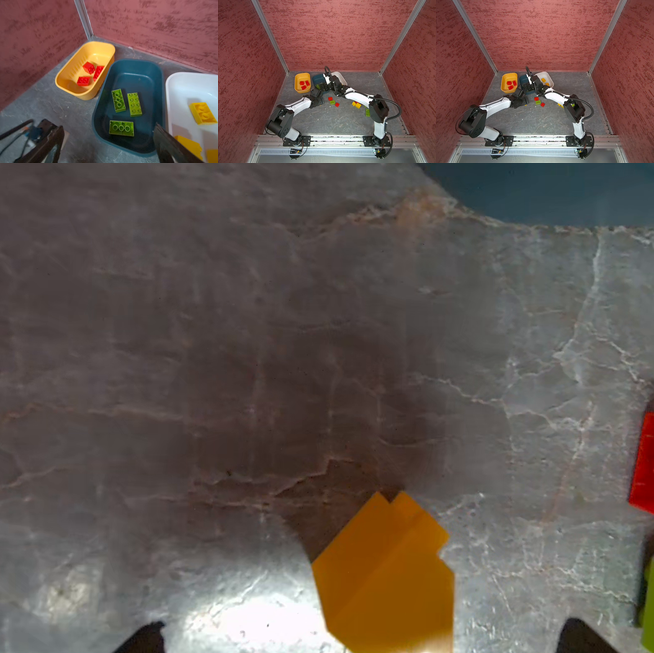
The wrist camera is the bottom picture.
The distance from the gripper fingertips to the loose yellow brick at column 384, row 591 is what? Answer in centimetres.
Something like 1.3 centimetres.
